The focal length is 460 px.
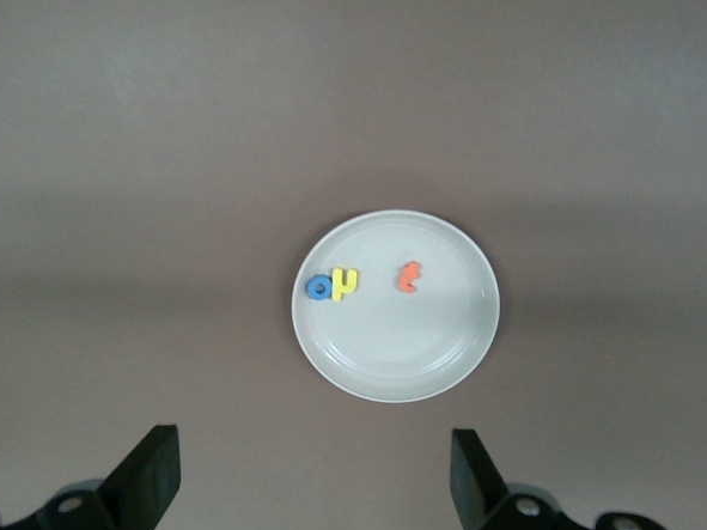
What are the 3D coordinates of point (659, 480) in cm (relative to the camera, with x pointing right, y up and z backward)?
(33.9, -23.8, -50.7)

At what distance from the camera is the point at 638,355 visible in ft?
1.539

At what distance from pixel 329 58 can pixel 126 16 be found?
7.32 inches

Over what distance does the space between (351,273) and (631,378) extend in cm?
31.1

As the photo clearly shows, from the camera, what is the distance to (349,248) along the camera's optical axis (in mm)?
447

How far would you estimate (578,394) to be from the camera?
0.485 meters

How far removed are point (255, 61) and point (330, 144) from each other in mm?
98

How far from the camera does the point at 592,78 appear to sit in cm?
40.2

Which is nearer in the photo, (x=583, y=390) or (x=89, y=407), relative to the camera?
(x=583, y=390)

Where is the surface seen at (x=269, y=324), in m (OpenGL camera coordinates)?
(-0.088, -0.063, -0.484)

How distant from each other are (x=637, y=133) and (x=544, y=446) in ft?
1.092

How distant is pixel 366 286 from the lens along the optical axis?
0.460m

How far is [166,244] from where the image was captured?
1.529ft

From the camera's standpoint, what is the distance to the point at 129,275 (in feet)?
1.568

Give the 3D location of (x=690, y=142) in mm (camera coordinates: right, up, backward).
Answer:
(300, 109, -412)

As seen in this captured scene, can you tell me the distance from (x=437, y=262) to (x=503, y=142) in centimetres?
12.5

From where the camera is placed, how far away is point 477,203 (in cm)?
43.7

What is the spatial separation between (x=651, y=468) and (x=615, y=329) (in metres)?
0.176

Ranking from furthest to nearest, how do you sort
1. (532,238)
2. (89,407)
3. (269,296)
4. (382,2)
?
(89,407) → (269,296) → (532,238) → (382,2)

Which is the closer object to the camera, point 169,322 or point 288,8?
point 288,8

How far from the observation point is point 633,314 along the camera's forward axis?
458 millimetres

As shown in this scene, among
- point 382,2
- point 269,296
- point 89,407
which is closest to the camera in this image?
point 382,2
